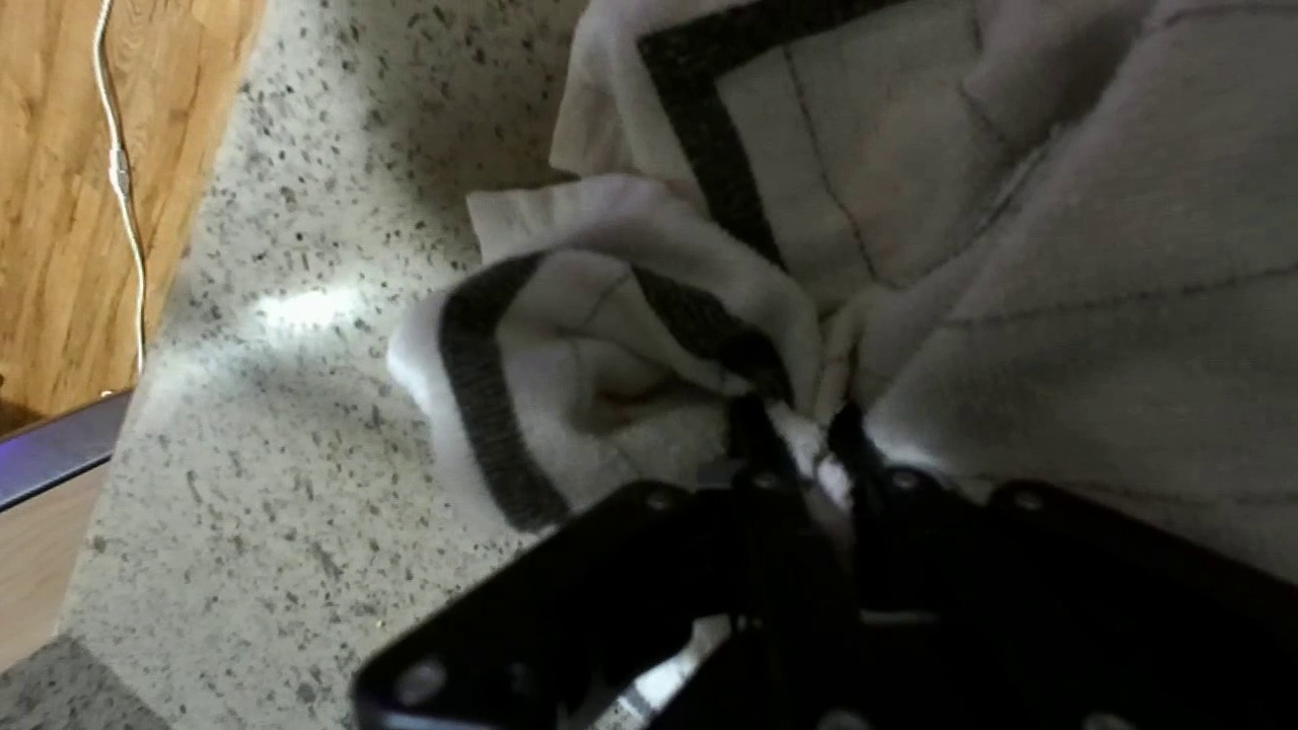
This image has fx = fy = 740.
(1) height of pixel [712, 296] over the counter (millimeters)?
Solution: It's 19 mm up.
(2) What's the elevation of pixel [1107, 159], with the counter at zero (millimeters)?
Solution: Its height is 16 mm.
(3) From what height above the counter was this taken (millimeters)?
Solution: It's 165 mm up.
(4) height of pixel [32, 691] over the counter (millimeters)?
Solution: It's 27 mm up.
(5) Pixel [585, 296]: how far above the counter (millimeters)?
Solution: Its height is 31 mm.
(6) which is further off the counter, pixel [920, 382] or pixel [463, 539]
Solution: It's pixel [920, 382].
